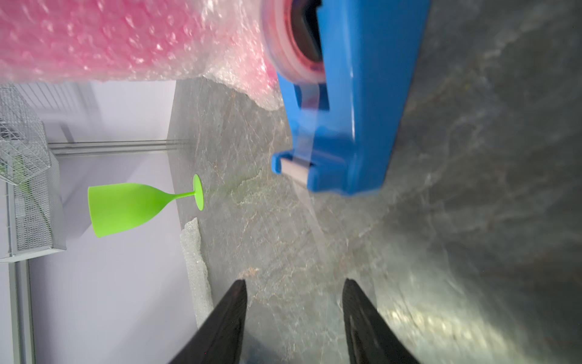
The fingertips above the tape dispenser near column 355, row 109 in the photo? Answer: No.
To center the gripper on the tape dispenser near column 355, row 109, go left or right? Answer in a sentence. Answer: Horizontally, the tape dispenser near column 355, row 109 is offset from the gripper to the right.
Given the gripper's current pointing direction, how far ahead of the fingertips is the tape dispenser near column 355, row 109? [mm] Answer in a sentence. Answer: Depth-wise, along the approach, the tape dispenser near column 355, row 109 lies in front of the fingers by 23 millimeters.
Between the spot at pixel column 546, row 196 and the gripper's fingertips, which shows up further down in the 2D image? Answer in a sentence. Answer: The gripper's fingertips are further down in the 2D image.
